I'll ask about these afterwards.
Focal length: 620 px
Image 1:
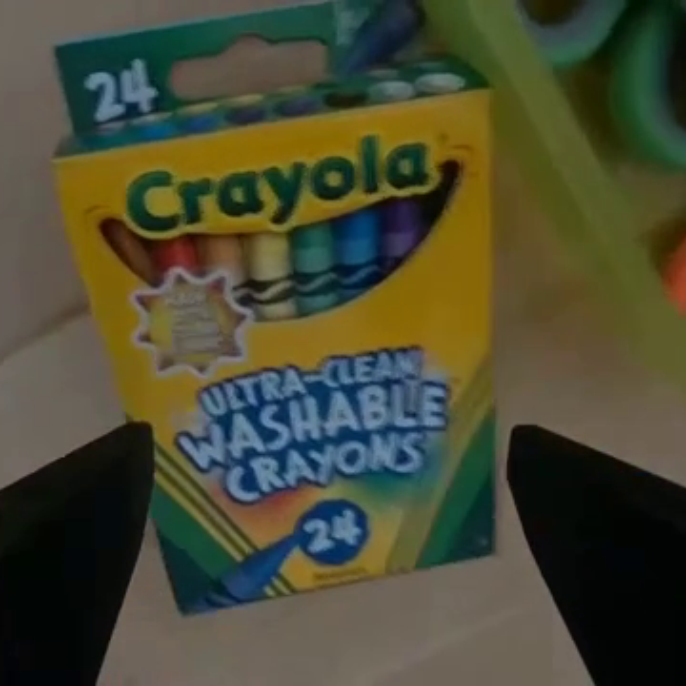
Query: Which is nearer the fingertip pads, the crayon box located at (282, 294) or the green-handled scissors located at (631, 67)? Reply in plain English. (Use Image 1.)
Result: closer: the crayon box
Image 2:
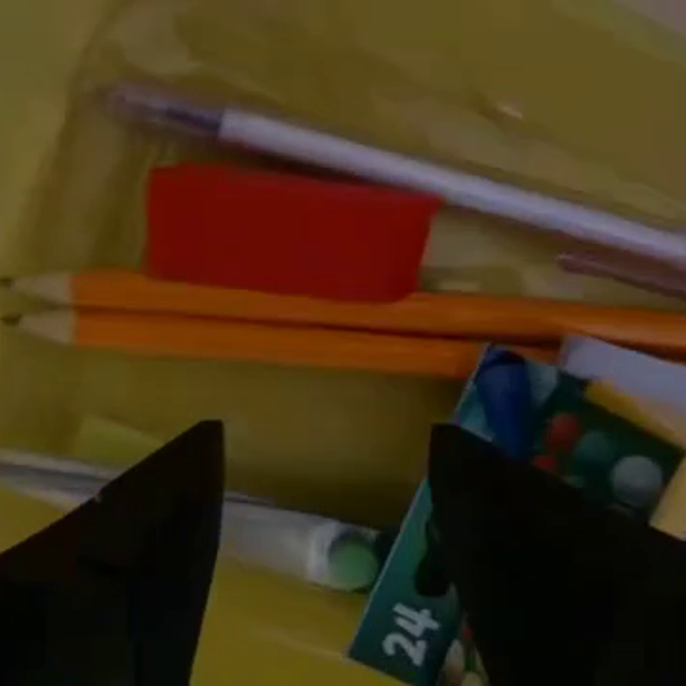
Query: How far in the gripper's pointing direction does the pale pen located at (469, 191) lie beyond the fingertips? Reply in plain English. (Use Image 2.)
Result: 0.014 meters or so.
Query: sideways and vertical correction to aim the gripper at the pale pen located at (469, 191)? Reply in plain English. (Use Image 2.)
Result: 0.023 meters to the right and 0.044 meters up should do it.
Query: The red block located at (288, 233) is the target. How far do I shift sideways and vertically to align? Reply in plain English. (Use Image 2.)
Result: Shift it 0.009 meters to the left and 0.038 meters up.
